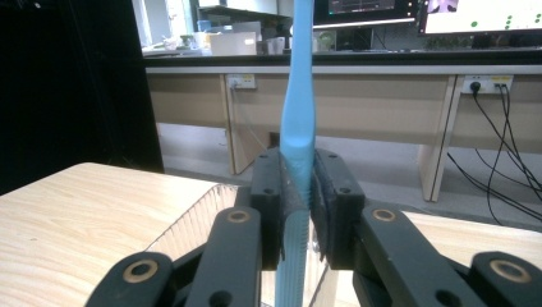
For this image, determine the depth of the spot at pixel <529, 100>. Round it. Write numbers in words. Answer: Forty-two inches.
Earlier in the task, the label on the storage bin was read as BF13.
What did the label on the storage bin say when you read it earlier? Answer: BF13
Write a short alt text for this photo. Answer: A robot gripper holds a long blue object upright above a light wooden table, with desks and monitors in the background.
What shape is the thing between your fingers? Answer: It is long and thin, like a slender stick with gently curved sides.
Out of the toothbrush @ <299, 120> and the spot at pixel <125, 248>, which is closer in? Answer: The toothbrush @ <299, 120>.
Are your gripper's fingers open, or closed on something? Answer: They are closed on a blue object held between them.
